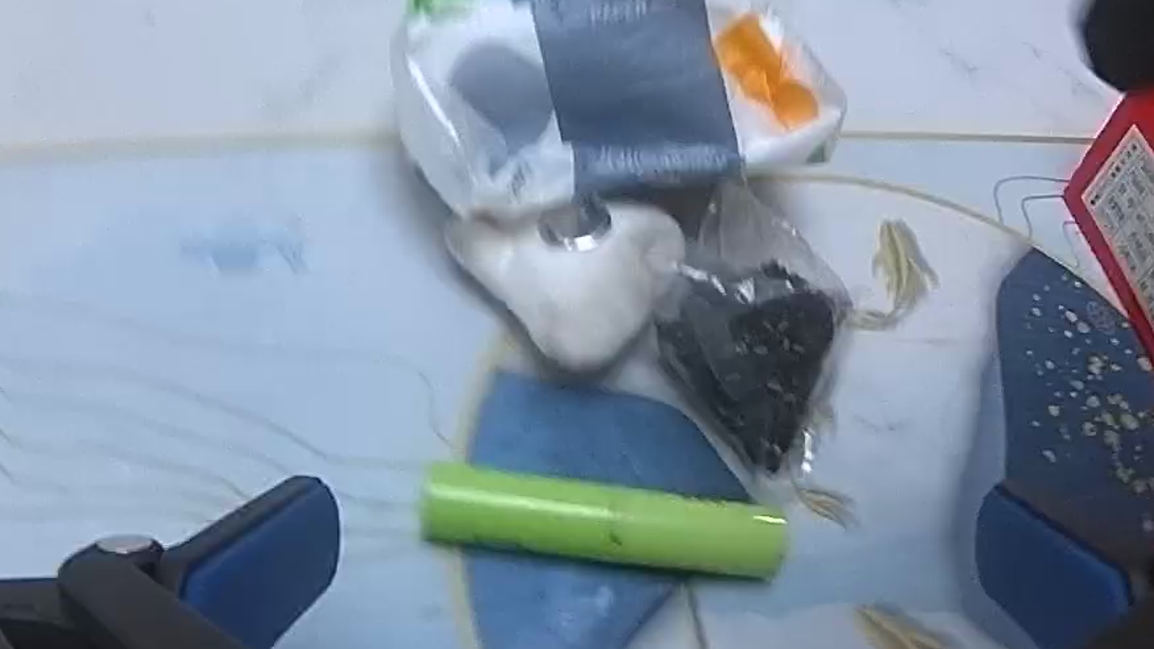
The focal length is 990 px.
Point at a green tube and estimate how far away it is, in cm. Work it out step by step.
Location: (469, 504)
Edges: (422, 499), (785, 543)
Size in the image = √((785 - 422)² + (543 - 499)²) = 366 px
True size ≈ 8.0 cm
Distance = focal length × true size / size in the image = 990 × 8.0 / 366 = 21.6 cm
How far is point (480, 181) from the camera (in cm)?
23.3
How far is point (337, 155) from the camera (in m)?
0.272
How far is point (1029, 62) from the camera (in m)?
0.405
